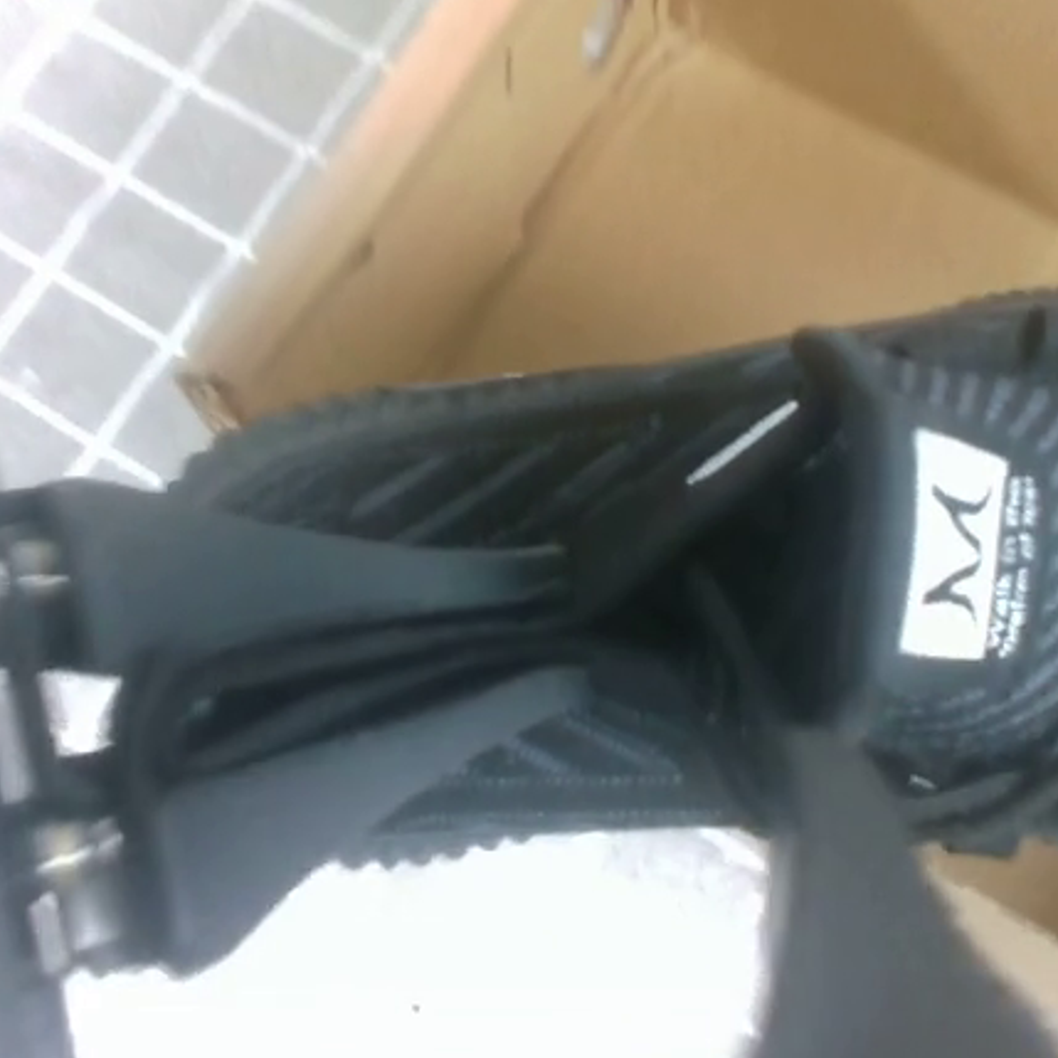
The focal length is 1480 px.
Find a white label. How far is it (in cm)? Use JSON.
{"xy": [960, 479], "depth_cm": 17.7}
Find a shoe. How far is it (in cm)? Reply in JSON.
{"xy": [997, 529], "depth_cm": 17.9}
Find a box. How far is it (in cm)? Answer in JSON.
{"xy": [637, 151], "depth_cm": 45.9}
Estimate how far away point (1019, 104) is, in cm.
40.1
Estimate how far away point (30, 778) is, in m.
0.15
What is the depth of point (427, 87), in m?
0.35
